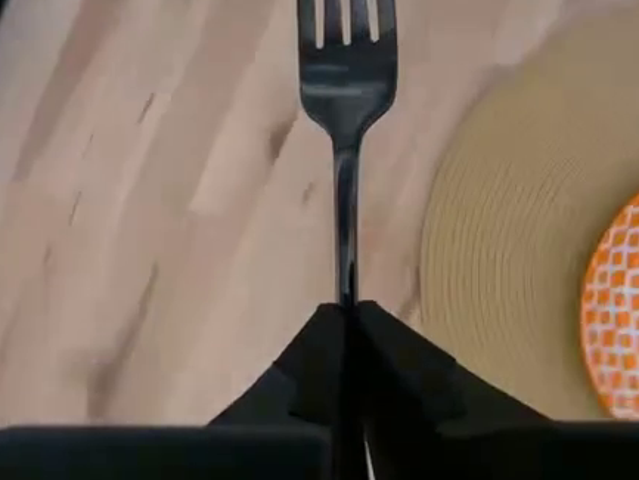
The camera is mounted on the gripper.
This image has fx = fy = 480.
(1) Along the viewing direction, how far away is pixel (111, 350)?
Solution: 35.2 cm
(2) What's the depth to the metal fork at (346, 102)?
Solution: 11.2 cm
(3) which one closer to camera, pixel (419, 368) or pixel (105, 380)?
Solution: pixel (419, 368)
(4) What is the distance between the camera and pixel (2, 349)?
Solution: 35.4 cm
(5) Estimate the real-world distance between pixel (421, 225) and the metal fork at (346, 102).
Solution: 23.9 cm
